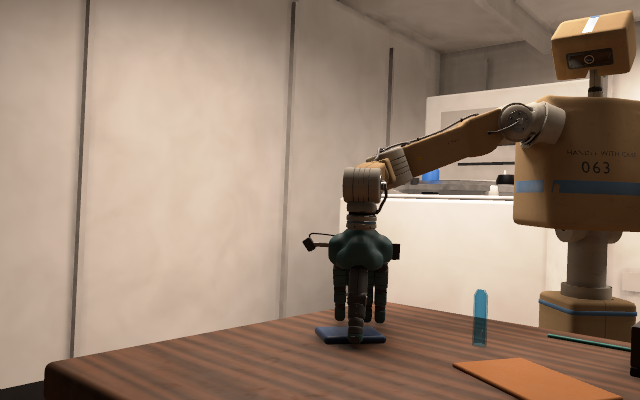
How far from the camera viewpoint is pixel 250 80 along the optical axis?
3.603 metres

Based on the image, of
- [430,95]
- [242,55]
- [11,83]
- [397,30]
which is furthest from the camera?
[430,95]

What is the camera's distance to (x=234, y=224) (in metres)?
3.523

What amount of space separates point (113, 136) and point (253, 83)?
3.591 ft

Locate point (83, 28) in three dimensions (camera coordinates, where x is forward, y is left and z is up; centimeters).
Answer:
(272.9, 119.6, 86.8)

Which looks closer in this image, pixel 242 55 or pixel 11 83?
pixel 11 83

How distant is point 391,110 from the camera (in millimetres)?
4861

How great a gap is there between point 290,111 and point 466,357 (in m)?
3.100

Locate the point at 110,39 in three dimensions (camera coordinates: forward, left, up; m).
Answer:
(2.841, 1.103, 0.845)

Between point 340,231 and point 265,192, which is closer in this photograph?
point 340,231

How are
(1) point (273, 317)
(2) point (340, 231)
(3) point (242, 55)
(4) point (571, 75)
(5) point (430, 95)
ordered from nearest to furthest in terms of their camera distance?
(4) point (571, 75), (2) point (340, 231), (3) point (242, 55), (1) point (273, 317), (5) point (430, 95)

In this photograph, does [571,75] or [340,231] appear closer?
[571,75]

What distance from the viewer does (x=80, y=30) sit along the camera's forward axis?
2.718 metres

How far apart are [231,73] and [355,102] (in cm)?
134.8

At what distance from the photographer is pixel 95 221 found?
9.183 feet

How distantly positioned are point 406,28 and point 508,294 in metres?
3.009

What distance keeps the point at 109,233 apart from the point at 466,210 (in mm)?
1882

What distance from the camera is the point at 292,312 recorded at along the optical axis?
3.969m

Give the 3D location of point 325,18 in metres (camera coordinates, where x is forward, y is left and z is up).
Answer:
(4.187, -0.043, 1.409)

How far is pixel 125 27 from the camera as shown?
9.530 ft

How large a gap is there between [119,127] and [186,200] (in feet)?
1.925

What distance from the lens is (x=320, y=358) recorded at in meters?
0.890

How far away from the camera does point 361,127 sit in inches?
180.41
